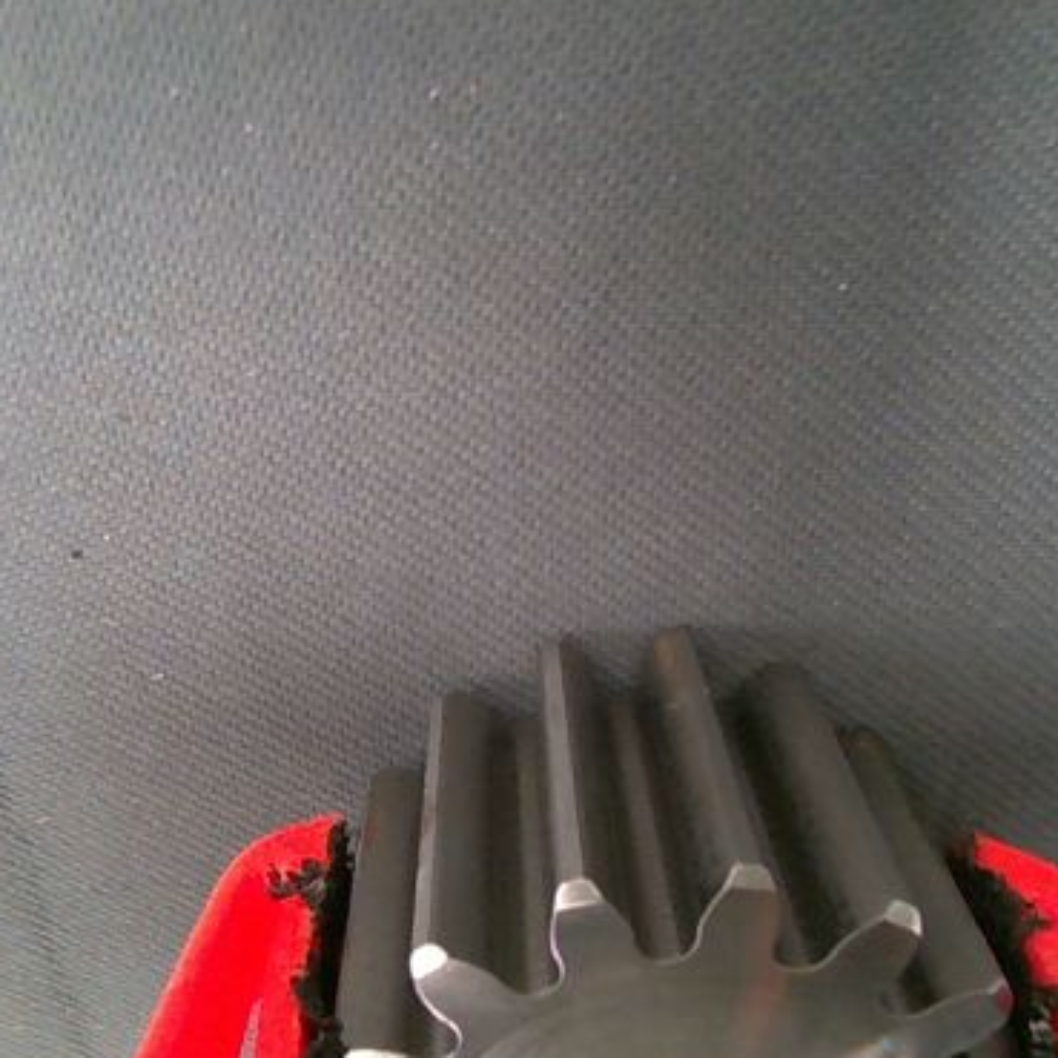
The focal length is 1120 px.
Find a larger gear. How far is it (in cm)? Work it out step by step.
Location: (672, 990)
Endpoints: (345, 950), (987, 950)
Size in the image = 987 - 345 = 642 px
True size ~ 4.3 cm
Depth = focal length * true size / size in the image = 1120 * 4.3 / 642 = 7.5 cm
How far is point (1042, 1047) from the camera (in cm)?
7.4
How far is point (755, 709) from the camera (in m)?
0.09
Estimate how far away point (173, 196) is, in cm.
7.6
